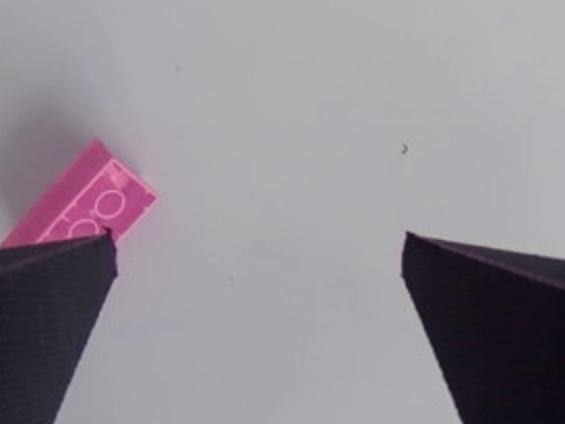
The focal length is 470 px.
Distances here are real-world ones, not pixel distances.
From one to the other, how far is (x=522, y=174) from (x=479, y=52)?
0.063 meters

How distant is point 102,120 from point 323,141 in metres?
0.100

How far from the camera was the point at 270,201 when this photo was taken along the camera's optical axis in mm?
199

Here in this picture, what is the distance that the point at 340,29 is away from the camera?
206 millimetres

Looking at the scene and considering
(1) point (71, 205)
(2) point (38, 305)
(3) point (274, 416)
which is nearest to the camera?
(2) point (38, 305)

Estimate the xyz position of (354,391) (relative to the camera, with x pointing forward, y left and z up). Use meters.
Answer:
(0.193, -0.031, -0.079)

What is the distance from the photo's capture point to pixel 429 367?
0.195 m

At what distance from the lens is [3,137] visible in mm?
198

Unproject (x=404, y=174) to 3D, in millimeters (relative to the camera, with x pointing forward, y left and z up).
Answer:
(201, -53, 15)

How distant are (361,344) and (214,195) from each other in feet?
0.293

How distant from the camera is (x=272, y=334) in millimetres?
194

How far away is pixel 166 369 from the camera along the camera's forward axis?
0.630ft

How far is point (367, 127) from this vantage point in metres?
0.202

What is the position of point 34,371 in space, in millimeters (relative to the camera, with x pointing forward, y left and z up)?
(77, 45, -32)

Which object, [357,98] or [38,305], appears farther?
[357,98]

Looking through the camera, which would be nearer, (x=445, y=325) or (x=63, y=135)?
(x=445, y=325)

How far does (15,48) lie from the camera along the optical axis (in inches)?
7.97

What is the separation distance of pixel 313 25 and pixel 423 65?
2.17 inches

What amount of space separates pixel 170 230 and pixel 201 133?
1.74 inches

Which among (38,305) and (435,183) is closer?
(38,305)

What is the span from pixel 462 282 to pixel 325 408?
0.127 meters

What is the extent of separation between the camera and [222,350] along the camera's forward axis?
0.193m

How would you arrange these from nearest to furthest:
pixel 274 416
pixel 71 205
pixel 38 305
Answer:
pixel 38 305 → pixel 71 205 → pixel 274 416
